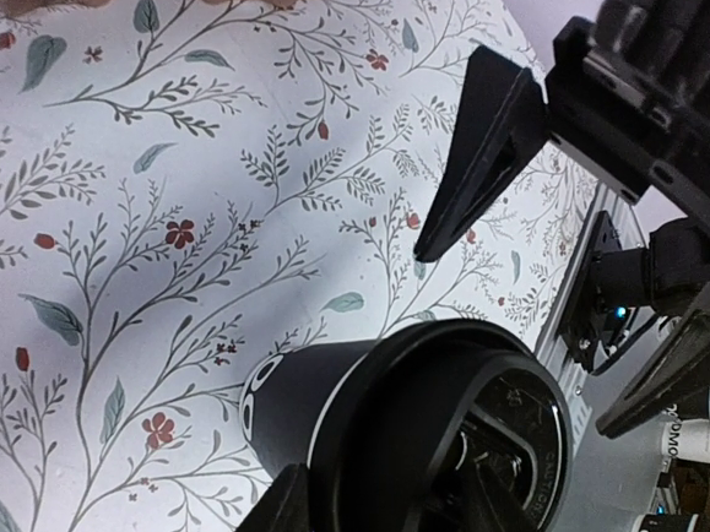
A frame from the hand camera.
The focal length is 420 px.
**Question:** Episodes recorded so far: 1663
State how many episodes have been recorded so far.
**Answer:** 1663 episodes

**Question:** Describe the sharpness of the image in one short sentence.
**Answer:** The image is a little soft and grainy, but the main objects are still clear.

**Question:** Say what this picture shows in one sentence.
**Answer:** Black gripper fingers are near a dark cup with a black lid, lying on a white surface patterned with grey-green branches, leaves and small red flowers, with another black robotic device at the right.

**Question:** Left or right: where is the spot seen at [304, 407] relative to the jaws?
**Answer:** left

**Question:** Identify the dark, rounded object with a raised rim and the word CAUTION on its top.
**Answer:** It looks like a disposable cup with a black lid.

